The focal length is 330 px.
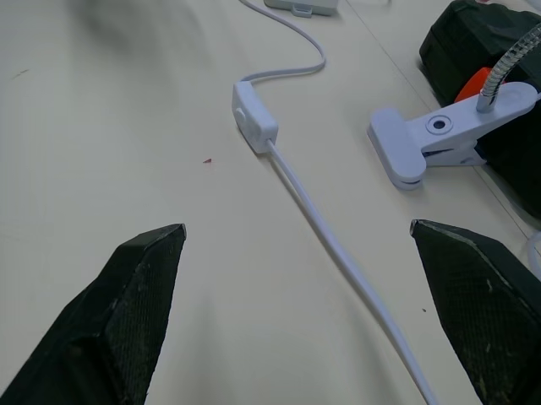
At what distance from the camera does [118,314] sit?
6.1 centimetres

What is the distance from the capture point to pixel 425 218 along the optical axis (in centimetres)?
24.6

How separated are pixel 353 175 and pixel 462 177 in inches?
4.17

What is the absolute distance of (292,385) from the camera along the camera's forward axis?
0.163 metres

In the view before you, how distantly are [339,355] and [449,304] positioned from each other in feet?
0.362

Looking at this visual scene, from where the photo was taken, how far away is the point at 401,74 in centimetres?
36.4

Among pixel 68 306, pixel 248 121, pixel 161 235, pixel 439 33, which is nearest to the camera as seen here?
pixel 68 306

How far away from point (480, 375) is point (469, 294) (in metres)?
0.017

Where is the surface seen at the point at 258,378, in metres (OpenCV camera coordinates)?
(-0.004, 0.086, 0.161)

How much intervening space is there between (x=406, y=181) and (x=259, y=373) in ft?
0.580

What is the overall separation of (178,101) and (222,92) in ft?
0.128

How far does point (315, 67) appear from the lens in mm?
326

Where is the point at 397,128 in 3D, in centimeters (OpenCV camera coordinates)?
(10.8, -6.1, 27.3)

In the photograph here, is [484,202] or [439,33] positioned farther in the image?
[439,33]

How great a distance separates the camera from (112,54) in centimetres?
27.7

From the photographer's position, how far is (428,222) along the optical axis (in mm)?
97

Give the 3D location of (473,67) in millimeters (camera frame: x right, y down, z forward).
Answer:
(189, -122, 300)

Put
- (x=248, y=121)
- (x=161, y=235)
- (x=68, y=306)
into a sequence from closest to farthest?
(x=68, y=306), (x=161, y=235), (x=248, y=121)

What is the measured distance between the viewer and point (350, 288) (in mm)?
200

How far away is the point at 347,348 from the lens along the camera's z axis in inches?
7.05

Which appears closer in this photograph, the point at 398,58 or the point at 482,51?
the point at 482,51

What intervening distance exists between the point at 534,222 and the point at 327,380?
0.229 metres

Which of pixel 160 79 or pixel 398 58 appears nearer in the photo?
pixel 160 79
